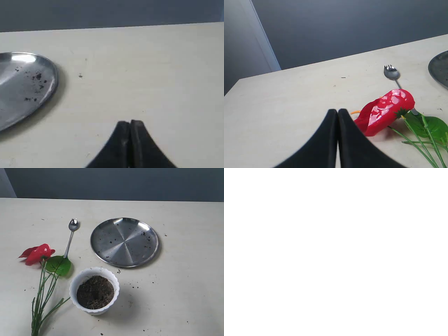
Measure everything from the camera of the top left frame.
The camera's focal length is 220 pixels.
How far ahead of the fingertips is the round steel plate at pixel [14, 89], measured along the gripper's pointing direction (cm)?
Looks like 30.2 cm.
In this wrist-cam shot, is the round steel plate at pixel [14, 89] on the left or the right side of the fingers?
Left.
